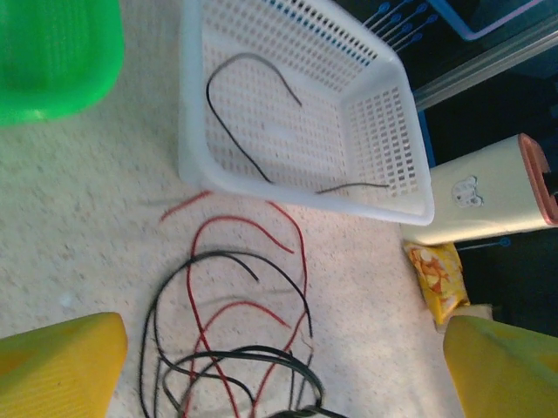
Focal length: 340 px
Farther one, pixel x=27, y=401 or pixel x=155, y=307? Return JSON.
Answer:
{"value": "pixel x=155, y=307"}
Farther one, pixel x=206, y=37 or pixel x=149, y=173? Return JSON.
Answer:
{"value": "pixel x=206, y=37"}
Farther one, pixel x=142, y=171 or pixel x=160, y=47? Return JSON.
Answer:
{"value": "pixel x=160, y=47"}
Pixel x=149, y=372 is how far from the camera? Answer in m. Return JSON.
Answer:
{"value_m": 0.269}
